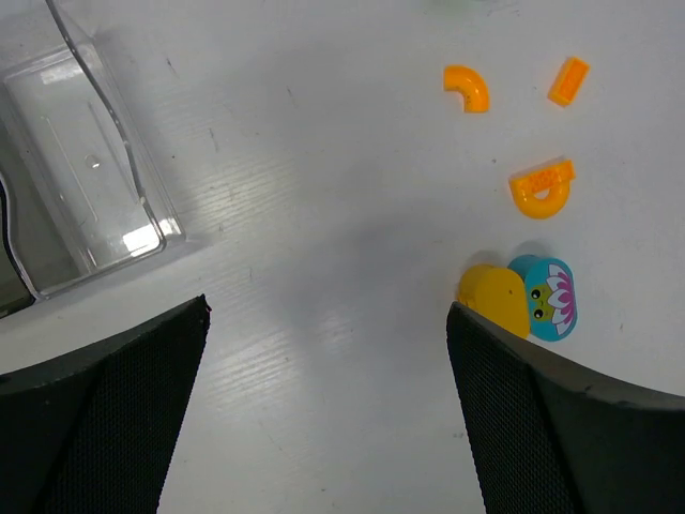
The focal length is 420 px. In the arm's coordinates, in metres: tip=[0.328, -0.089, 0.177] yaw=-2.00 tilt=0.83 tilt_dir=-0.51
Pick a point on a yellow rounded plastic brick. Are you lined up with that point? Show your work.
Yellow rounded plastic brick: at (462, 80)
Spot straight below the gripper: (314, 270)
Offset right in the picture ≈ 0.109 m
Offset up in the picture ≈ 0.143 m
Picture right, in the arm's axes = (cos(yaw), sin(yaw)) = (cos(-2.00), sin(-2.00)) = (-0.416, -0.909)
Picture up, in the arm's axes = (-sin(yaw), cos(yaw)) = (0.909, -0.416)
Move = offset right * picture right + offset up * picture up = 0.109 * (-0.416, -0.909) + 0.143 * (0.909, -0.416) = (0.085, -0.159) m
Goal = tip + move = (0.328, -0.089) + (0.085, -0.159) = (0.413, -0.248) m
Length of the move = sqrt(0.085^2 + (-0.159)^2) = 0.180 m
Lined up (within 0.02 m)? 0.180 >= 0.02, so no
